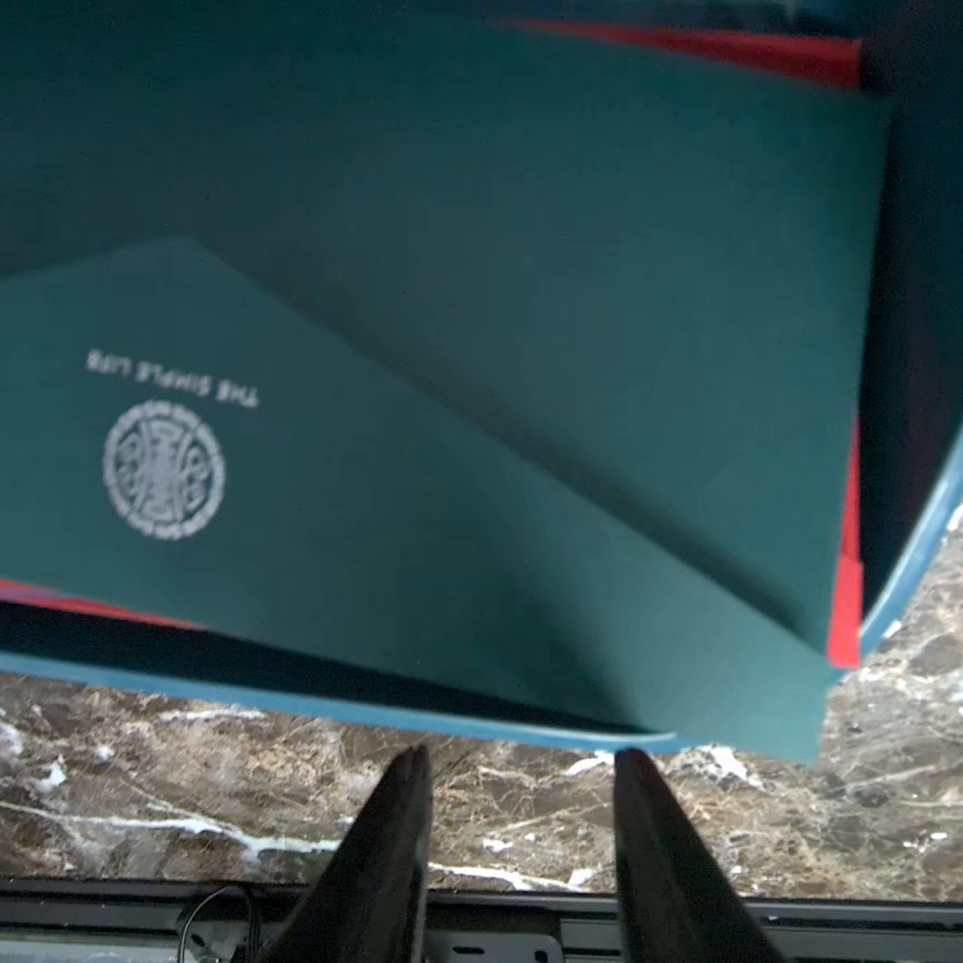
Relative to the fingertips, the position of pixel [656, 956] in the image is lower.
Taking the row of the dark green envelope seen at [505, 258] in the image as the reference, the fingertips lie below it.
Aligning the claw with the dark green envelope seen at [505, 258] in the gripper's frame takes 0.1 cm left and 7.7 cm up.
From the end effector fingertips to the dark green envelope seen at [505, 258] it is 8.2 cm.
